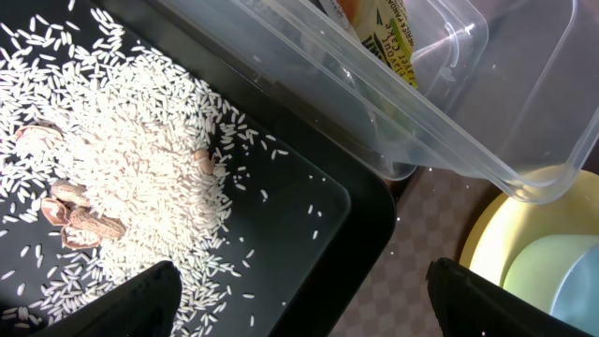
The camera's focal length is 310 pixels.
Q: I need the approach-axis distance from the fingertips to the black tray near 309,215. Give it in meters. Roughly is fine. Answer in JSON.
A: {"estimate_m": 0.10}
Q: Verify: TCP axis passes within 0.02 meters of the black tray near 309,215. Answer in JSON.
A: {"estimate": false}
